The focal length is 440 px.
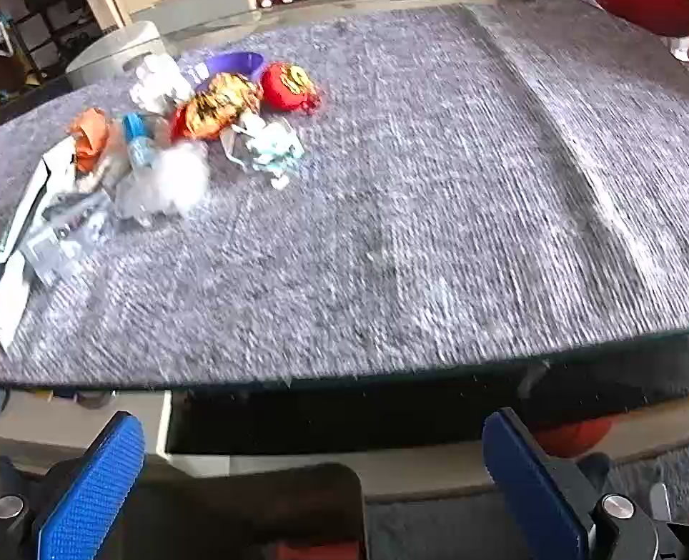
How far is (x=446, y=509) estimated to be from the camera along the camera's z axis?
1.484 feet

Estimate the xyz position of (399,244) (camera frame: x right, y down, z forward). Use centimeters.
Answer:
(2.5, -1.6, 20.3)

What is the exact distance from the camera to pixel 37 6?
4.594 ft

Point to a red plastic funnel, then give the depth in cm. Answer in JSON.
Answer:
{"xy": [318, 554], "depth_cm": 40.6}

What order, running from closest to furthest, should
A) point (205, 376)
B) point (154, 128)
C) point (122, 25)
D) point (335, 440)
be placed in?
1. point (205, 376)
2. point (154, 128)
3. point (335, 440)
4. point (122, 25)

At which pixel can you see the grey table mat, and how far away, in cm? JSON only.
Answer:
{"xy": [454, 199], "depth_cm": 21.7}

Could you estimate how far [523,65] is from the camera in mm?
299

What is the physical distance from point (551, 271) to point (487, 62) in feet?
0.70

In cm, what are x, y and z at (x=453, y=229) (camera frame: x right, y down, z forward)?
(5.2, -2.4, 20.4)

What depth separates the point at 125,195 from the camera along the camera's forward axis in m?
0.22

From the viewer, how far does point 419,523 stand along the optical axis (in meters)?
0.45

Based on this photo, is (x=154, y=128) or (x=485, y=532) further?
(x=485, y=532)

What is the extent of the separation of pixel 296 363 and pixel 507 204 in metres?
0.13

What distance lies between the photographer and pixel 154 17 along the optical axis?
1.30 meters

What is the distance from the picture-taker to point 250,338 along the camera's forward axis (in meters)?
0.18

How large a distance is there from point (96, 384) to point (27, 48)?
2.34 meters

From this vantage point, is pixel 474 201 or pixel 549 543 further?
pixel 474 201

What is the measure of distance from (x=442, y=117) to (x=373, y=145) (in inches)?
2.06

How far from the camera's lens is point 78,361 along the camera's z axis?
0.612 ft
